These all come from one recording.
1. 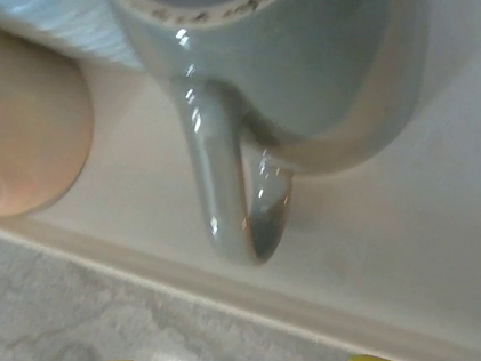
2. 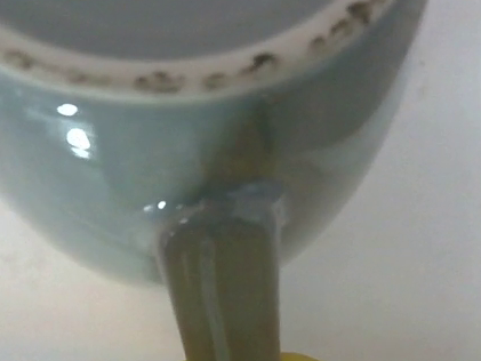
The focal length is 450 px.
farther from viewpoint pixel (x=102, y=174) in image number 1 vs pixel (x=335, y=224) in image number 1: pixel (x=102, y=174) in image number 1
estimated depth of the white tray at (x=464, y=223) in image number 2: 13.6 cm
